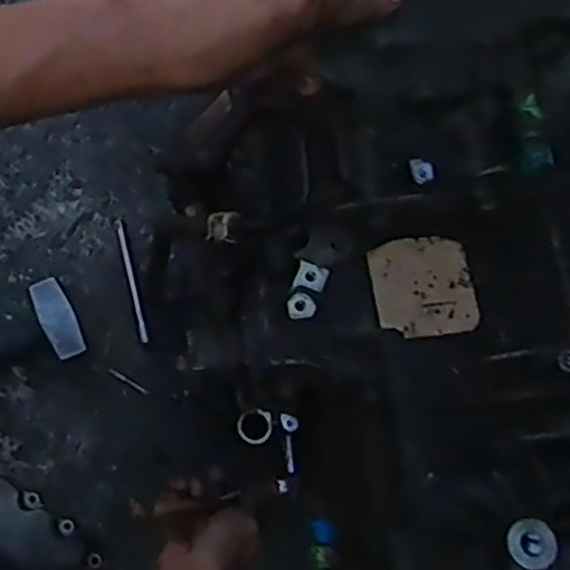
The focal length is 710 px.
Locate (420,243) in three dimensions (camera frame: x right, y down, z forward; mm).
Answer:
(84, -28, 500)

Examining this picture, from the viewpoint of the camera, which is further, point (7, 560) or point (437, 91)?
point (7, 560)

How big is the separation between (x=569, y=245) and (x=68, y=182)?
1.806 feet

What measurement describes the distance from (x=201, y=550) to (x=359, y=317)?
250 mm

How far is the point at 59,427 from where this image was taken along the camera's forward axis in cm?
74.1

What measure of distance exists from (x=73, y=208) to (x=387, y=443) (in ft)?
1.583

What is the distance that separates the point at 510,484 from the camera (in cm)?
46.1

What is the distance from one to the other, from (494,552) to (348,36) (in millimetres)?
313

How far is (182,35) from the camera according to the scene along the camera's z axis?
35.2 centimetres

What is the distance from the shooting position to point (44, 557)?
65.2 centimetres

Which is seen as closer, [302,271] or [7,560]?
[302,271]

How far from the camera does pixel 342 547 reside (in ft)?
1.827

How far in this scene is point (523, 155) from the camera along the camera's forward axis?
464 millimetres

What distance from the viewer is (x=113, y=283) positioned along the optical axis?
78.9 centimetres

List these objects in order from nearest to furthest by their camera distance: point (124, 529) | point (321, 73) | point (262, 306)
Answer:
point (321, 73) → point (262, 306) → point (124, 529)

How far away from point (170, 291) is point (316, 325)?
1.054 feet

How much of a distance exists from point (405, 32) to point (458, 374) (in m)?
0.212

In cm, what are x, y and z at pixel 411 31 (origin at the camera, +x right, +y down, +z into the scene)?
(6.9, -14.7, 44.0)

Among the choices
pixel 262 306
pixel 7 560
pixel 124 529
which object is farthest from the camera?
pixel 124 529

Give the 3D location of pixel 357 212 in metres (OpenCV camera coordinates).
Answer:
(0.040, -0.045, 0.466)

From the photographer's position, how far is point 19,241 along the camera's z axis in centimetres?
78.2

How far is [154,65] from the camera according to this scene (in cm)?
35.3
